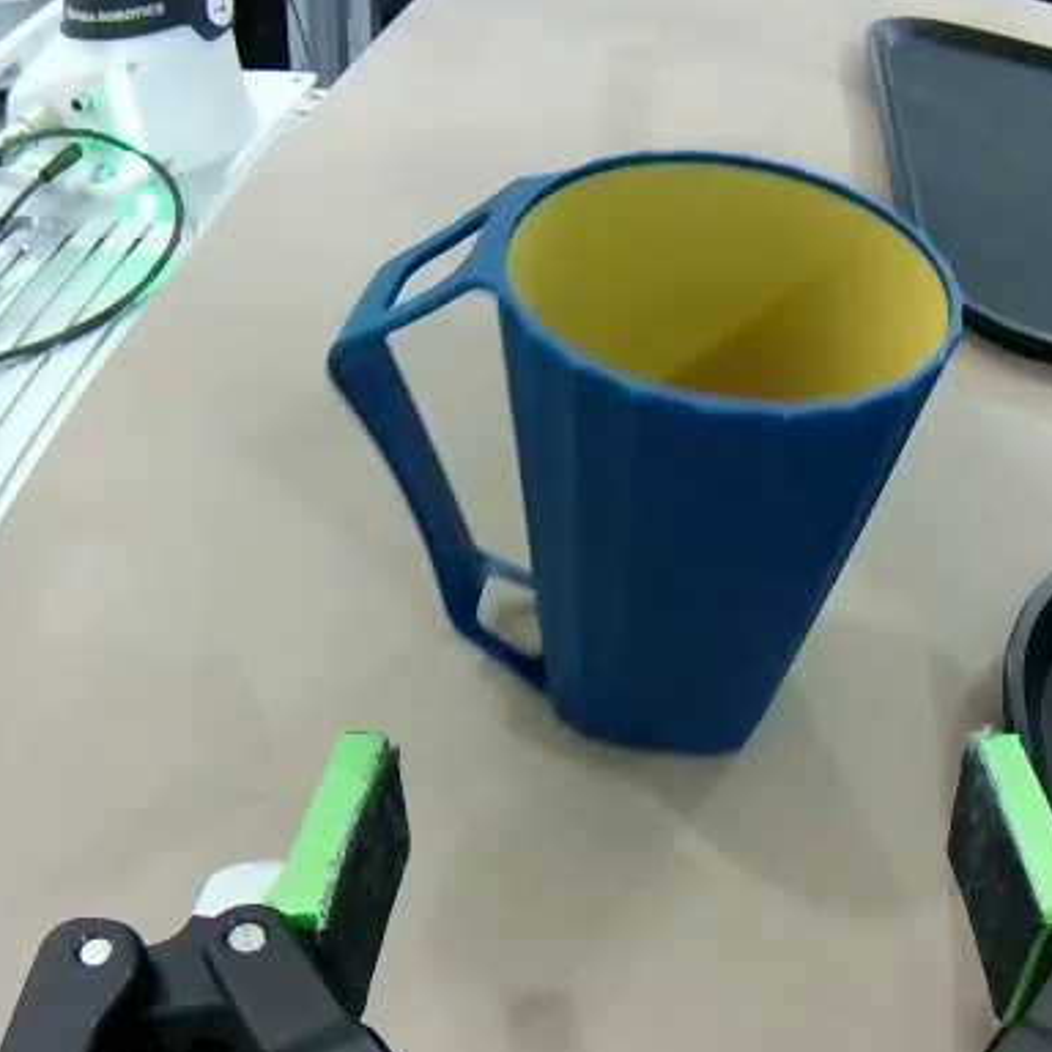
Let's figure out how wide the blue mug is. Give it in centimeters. 9.8 cm
